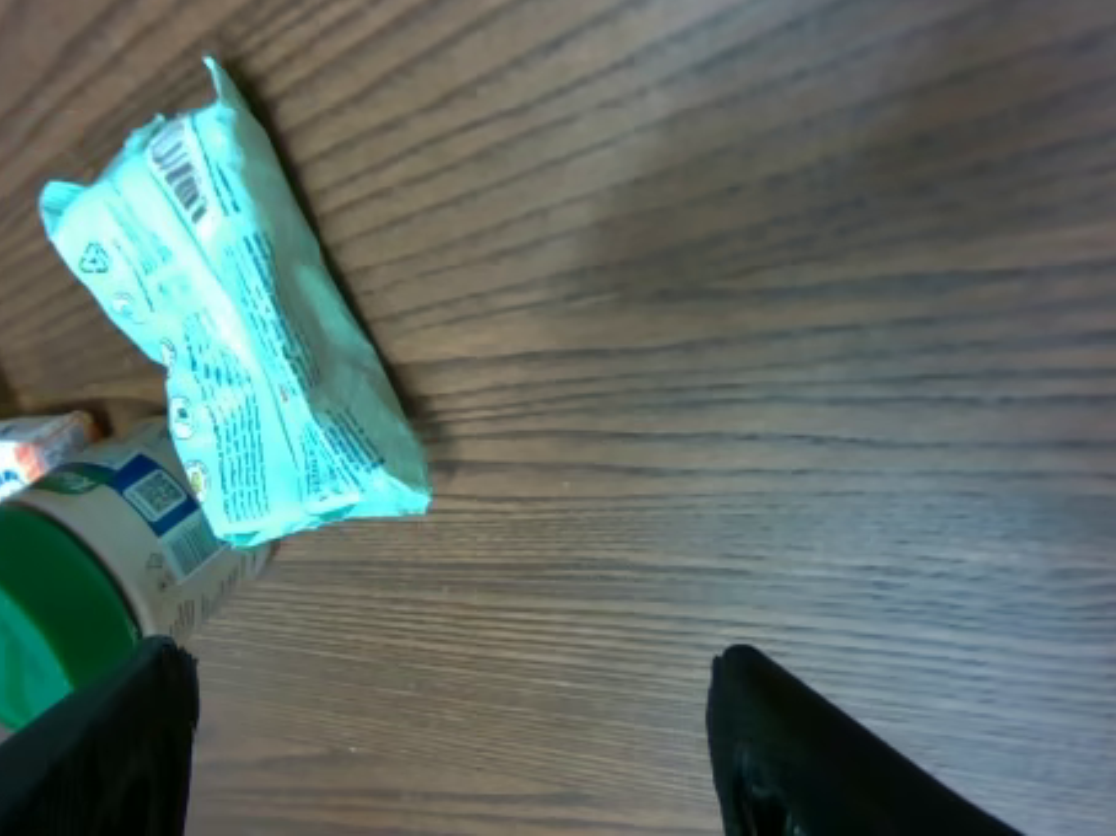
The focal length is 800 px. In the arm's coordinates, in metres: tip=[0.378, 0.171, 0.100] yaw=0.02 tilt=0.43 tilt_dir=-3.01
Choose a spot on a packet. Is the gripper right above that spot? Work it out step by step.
Packet: pixel (185, 242)
Going straight down, the gripper lands at: (671, 347)
Offset right in the image: about -0.121 m
Offset up in the image: about 0.014 m
Image right, in the arm's axes = (cos(yaw), sin(yaw)) = (cos(0.02), sin(0.02)) = (1.000, 0.020)
Image up, in the arm's axes = (-sin(yaw), cos(yaw)) = (-0.020, 1.000)
Move = offset right * image right + offset up * image up = -0.121 * (1.000, 0.020) + 0.014 * (-0.020, 1.000) = (-0.121, 0.012) m
Target = tip + move = (0.378, 0.171) + (-0.121, 0.012) = (0.257, 0.183) m
Length of the move = sqrt((-0.121)^2 + 0.012^2) = 0.122 m
Lined up (within 0.02 m)? 0.122 >= 0.02, so no
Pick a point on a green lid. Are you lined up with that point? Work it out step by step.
Green lid: pixel (15, 598)
Going straight down, the gripper lands at: (671, 347)
Offset right in the image: about -0.136 m
Offset up in the image: about -0.061 m
Image right, in the arm's axes = (cos(yaw), sin(yaw)) = (cos(0.02), sin(0.02)) = (1.000, 0.020)
Image up, in the arm's axes = (-sin(yaw), cos(yaw)) = (-0.020, 1.000)
Move = offset right * image right + offset up * image up = -0.136 * (1.000, 0.020) + (-0.061) * (-0.020, 1.000) = (-0.135, -0.064) m
Target = tip + move = (0.378, 0.171) + (-0.135, -0.064) = (0.243, 0.107) m
Length of the move = sqrt((-0.135)^2 + (-0.064)^2) = 0.149 m
Lined up (within 0.02 m)? 0.149 >= 0.02, so no
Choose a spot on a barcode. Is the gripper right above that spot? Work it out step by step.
Barcode: pixel (168, 148)
Going straight down, the gripper lands at: (671, 347)
Offset right in the image: about -0.122 m
Offset up in the image: about 0.037 m
Image right, in the arm's axes = (cos(yaw), sin(yaw)) = (cos(0.02), sin(0.02)) = (1.000, 0.020)
Image up, in the arm's axes = (-sin(yaw), cos(yaw)) = (-0.020, 1.000)
Move = offset right * image right + offset up * image up = -0.122 * (1.000, 0.020) + 0.037 * (-0.020, 1.000) = (-0.123, 0.035) m
Target = tip + move = (0.378, 0.171) + (-0.123, 0.035) = (0.255, 0.206) m
Length of the move = sqrt((-0.123)^2 + 0.035^2) = 0.128 m
Lined up (within 0.02 m)? 0.128 >= 0.02, so no
